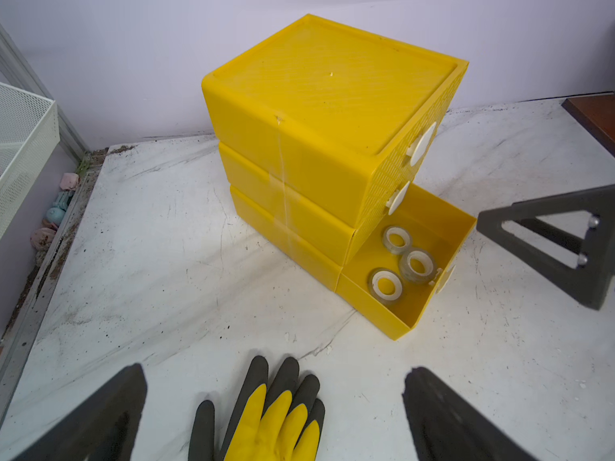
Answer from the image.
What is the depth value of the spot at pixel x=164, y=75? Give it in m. 0.475 m.
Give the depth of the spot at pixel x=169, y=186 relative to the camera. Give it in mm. 489 mm.
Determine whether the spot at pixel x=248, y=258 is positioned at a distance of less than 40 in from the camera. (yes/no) Yes.
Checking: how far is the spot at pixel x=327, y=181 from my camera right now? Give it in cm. 23.8 cm.
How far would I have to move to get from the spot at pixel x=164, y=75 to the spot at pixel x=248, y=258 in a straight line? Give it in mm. 362 mm.
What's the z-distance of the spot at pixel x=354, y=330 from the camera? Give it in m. 0.364 m.
